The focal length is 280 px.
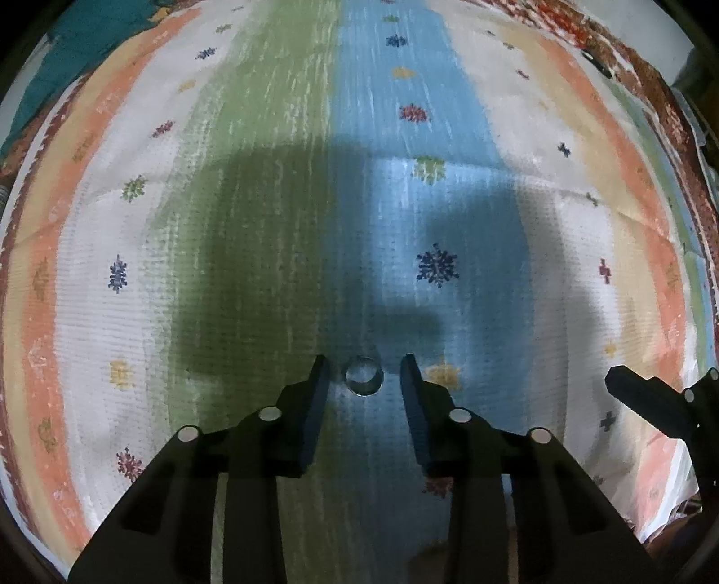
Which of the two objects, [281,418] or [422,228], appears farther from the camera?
[422,228]

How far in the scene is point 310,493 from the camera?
0.358 ft

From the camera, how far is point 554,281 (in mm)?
143

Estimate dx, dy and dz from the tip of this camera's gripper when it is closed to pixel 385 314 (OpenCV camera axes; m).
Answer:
(0.010, -0.026, 0.002)

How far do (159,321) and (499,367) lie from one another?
0.183 m

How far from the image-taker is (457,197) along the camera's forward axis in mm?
146

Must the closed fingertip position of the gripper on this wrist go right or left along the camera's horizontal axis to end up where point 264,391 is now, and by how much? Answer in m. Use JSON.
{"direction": "left", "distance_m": 0.047}

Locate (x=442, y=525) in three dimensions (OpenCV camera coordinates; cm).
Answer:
(4.5, 13.1, 11.3)

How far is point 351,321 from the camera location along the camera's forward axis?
5.10 inches

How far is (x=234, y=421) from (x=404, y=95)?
23.1 cm

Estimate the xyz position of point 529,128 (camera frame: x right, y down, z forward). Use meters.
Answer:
(0.137, -0.140, 0.168)

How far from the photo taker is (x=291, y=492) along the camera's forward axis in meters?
0.108

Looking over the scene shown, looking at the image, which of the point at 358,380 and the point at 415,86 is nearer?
the point at 358,380

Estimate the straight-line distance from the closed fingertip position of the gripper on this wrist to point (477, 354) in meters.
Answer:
0.059

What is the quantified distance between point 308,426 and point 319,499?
0.233ft

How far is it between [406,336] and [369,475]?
0.239 ft

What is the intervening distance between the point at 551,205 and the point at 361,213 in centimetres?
13.3

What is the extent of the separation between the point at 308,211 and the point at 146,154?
140mm

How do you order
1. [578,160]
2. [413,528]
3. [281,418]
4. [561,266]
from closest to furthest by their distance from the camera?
1. [281,418]
2. [413,528]
3. [561,266]
4. [578,160]

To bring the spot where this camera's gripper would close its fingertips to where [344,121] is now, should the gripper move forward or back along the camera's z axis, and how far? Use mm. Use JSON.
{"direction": "forward", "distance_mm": 20}

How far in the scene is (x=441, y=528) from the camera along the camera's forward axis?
0.370 ft

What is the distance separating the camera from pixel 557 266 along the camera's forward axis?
0.474 feet

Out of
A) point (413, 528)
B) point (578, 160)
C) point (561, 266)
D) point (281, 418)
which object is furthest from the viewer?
point (578, 160)

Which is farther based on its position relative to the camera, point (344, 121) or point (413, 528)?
point (344, 121)

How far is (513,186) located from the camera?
151 millimetres

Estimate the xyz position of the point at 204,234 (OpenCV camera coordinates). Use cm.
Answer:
(-8.5, -3.3, 12.7)

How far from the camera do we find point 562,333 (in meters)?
0.138
